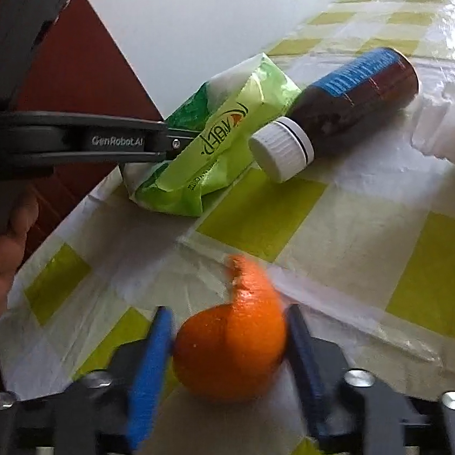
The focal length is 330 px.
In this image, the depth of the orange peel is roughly 4 inches.
